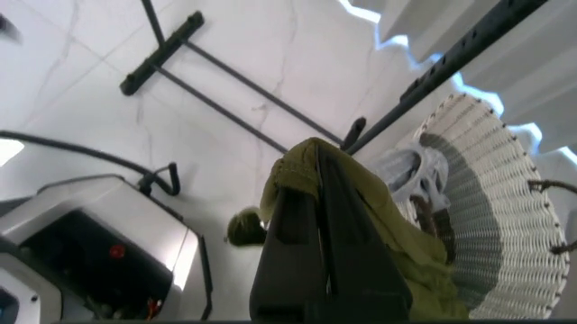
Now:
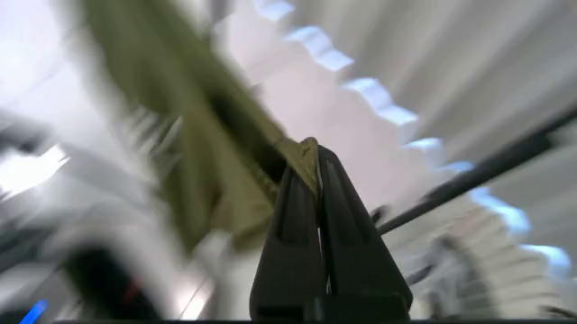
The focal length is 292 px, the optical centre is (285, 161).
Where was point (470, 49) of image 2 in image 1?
out of view
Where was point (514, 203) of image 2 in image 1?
[491, 88]
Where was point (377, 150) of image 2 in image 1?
[346, 59]
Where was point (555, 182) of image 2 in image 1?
[532, 56]
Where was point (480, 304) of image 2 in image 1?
[465, 193]
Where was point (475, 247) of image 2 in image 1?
[456, 139]
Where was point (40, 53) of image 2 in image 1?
out of view
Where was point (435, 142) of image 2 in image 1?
[406, 38]
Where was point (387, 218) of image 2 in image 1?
[366, 129]
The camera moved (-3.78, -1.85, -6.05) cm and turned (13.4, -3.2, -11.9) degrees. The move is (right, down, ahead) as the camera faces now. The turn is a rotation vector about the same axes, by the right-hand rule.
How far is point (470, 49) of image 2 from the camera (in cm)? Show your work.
Same point in image 1: out of view, so can't triangulate
Depth by eye ~ 98.0 cm
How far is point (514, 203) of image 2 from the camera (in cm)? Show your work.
Same point in image 1: (491, 88)
Lens distortion: small
Corrected for the turn = (491, 88) rotated by (-13.4, 3.2, 11.9) degrees = (517, 202)
Disparity in x = 517 - 514 = 3 px, too small to triangulate
Depth by eye ~ 115.9 cm
